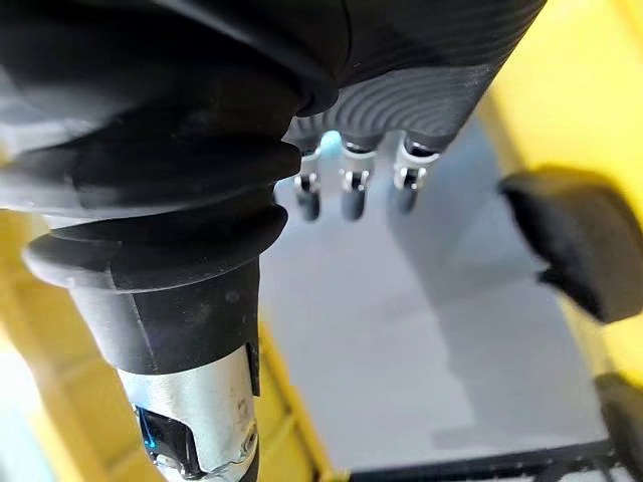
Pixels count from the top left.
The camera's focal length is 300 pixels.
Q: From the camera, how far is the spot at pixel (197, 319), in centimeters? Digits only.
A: 7.3
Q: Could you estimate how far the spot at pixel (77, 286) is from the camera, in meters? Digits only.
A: 0.059
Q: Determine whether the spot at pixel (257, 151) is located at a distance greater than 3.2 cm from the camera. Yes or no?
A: yes
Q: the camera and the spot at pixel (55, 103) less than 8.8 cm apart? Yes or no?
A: yes
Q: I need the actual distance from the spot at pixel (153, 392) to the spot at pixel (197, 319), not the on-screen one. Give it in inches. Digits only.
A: 1.0
